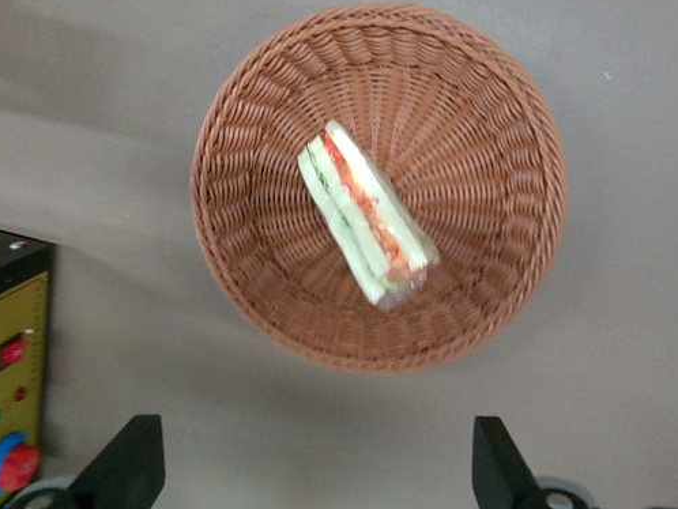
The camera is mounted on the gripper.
How much more depth does point (158, 82) have than point (556, 169)? A rough figure will do. Around 7 centimeters
So how far away from us is point (587, 290) in this picture? A rough figure will do. Around 47 centimeters
What depth does the camera see point (110, 40) at? A rough figure will do. Around 45 centimeters
depth from camera for point (305, 221)
A rough figure will do. Around 47 centimeters
Between point (132, 206) and point (445, 53), which is at greater depth? Point (132, 206)
